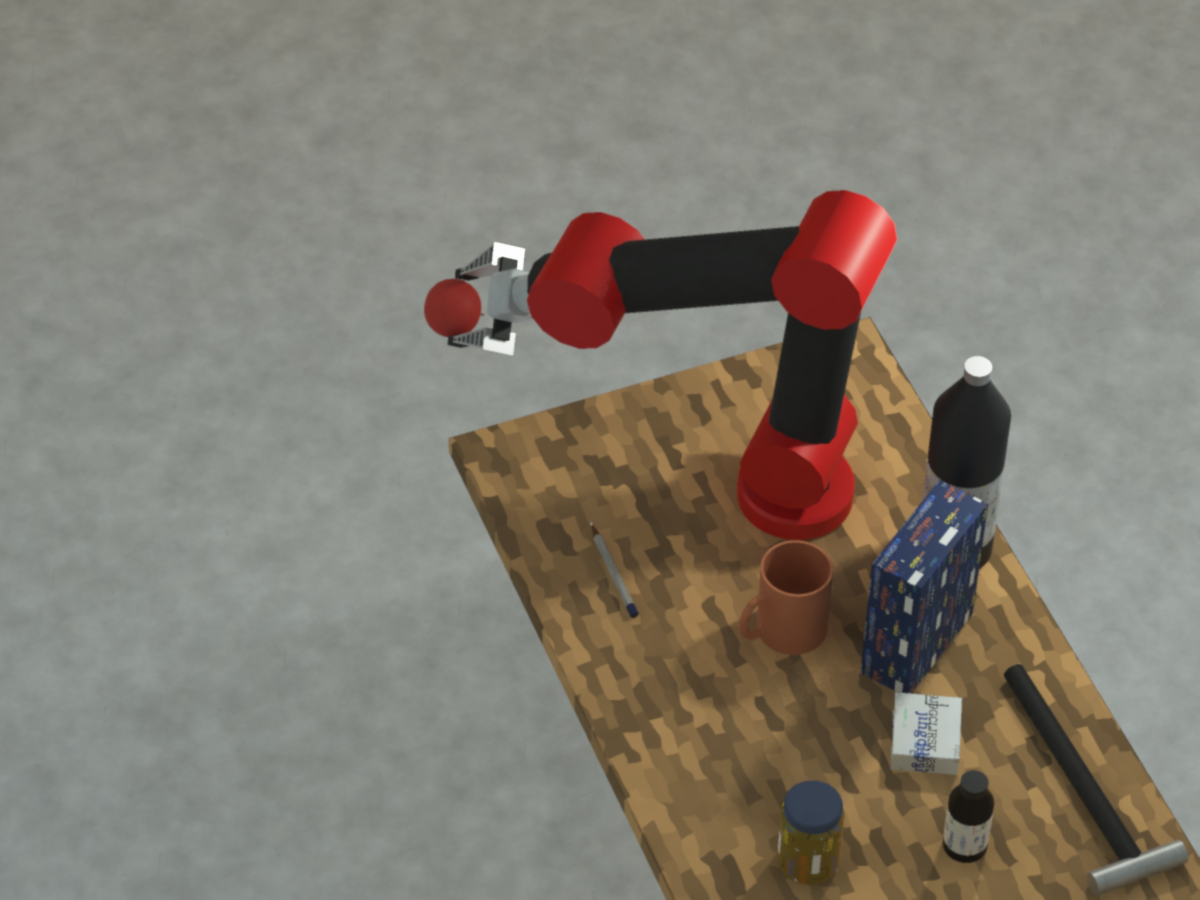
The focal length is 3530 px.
If I drew a straight line from the bottle at (971, 441) to the pencil at (614, 573), how long would it be?
[A] 0.3 m
[B] 0.5 m
[C] 0.2 m
[D] 0.1 m
-> [B]
If I drew a straight line from the box at (923, 588) to the mug at (791, 598), how long would it be?
[A] 0.4 m
[B] 0.1 m
[C] 0.2 m
[D] 0.3 m
-> [C]
Let me know whether the mug exceeds 0.04 m in width.
[A] Yes
[B] No
-> [A]
So how far away from us is the box at (923, 588) in this picture?
[A] 2.6 m
[B] 3.9 m
-> [B]
